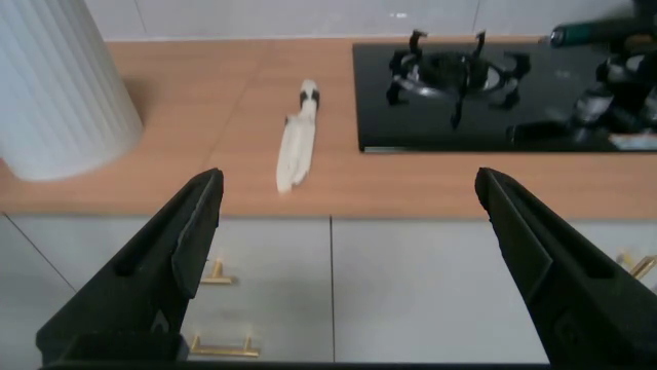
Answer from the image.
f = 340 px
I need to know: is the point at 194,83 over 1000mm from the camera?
no
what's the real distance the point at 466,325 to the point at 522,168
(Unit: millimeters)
about 342mm
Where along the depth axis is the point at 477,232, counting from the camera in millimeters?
about 419mm
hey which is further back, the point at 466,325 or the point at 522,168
the point at 466,325
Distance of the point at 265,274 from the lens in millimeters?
about 492mm
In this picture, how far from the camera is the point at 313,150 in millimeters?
about 444mm
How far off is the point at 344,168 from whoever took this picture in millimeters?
about 418mm
